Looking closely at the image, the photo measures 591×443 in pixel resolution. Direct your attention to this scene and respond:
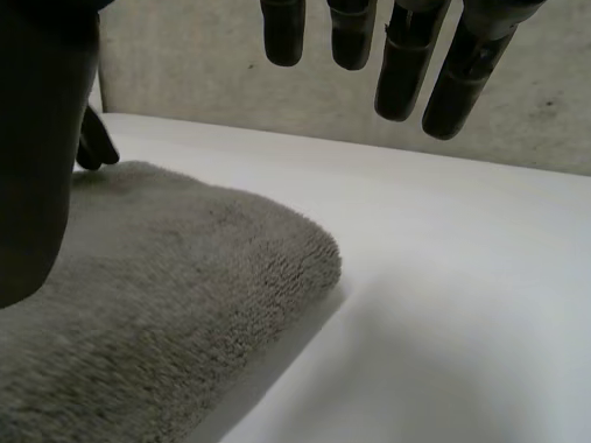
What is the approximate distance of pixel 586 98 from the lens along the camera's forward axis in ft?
1.768

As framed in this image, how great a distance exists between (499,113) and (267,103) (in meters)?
0.338

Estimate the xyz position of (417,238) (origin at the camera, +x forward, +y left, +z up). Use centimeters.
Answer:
(37.5, -9.7, -1.4)

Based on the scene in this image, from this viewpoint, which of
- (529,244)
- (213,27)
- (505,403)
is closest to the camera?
(505,403)

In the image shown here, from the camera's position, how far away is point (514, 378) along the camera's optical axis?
0.741 feet

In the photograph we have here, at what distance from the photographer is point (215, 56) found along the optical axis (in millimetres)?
760

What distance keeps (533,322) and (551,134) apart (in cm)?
37.5

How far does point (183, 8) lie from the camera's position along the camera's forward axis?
761 mm

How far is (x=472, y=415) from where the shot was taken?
20.0 cm

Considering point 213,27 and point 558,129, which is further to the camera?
point 213,27

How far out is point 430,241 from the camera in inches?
14.60

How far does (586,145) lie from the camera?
55.2 centimetres

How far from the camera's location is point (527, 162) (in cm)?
58.7

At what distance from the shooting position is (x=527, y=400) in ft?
0.695

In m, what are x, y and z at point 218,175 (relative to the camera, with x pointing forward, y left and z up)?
(0.524, 0.089, 0.053)

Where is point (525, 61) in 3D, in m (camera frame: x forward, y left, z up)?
(0.555, -0.266, 0.186)

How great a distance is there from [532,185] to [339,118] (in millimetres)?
281

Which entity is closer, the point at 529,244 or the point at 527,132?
the point at 529,244

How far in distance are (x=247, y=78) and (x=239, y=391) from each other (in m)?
0.623

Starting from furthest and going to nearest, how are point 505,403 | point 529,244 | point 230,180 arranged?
point 230,180
point 529,244
point 505,403

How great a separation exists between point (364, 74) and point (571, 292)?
1.417 ft

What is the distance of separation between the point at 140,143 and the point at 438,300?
0.513 meters

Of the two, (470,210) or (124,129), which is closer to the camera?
(470,210)
